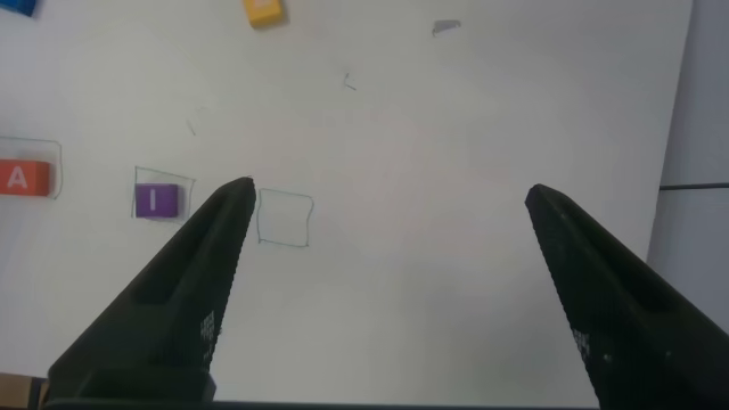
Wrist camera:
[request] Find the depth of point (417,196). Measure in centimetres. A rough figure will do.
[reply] 35
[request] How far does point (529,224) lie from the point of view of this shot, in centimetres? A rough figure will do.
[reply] 36
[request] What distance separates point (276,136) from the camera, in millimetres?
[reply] 338
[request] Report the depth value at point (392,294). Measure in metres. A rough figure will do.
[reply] 0.35
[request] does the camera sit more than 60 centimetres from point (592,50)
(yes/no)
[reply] no
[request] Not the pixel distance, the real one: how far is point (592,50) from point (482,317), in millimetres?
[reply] 280
